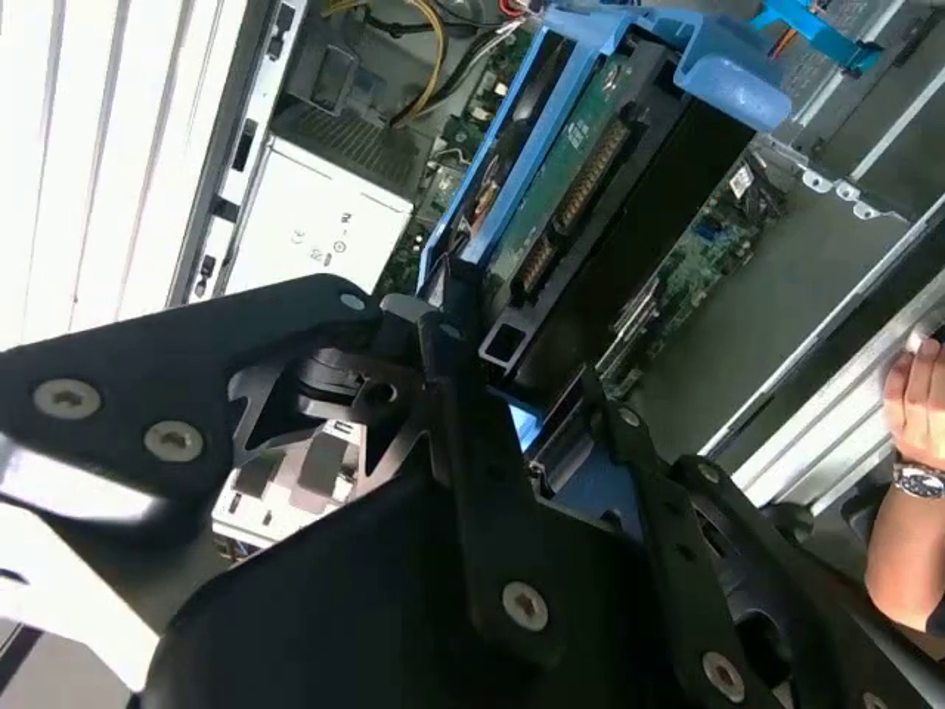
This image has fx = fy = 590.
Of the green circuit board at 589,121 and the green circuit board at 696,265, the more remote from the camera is the green circuit board at 696,265.
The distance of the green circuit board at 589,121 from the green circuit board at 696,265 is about 0.382 m.
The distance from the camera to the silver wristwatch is 0.579 m.
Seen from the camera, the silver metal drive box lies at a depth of 0.312 m.
